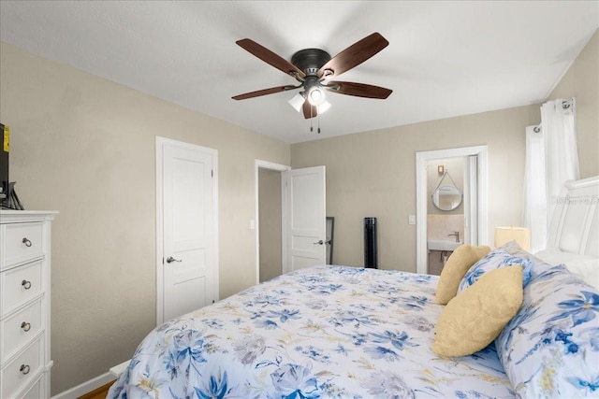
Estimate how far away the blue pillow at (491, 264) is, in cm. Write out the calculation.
Opposite edges: (460, 282), (531, 276)
Physical size ≈ 37.4 cm
Size in the image = √((531 − 460)² + (282 − 276)²) = 71 px
Focal length ≈ 280 px
Depth = focal length × physical size / size in the image = 280 × 37.4 / 71 = 147.5 cm
